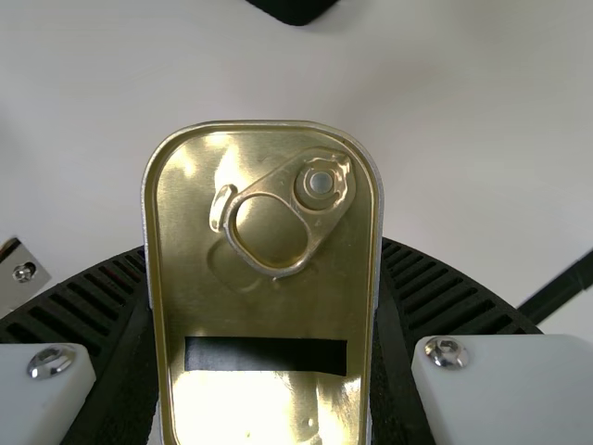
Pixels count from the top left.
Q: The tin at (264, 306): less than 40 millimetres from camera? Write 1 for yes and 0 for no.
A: 0
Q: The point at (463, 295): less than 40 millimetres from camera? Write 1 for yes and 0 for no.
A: 0
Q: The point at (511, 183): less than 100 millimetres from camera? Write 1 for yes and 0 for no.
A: 0
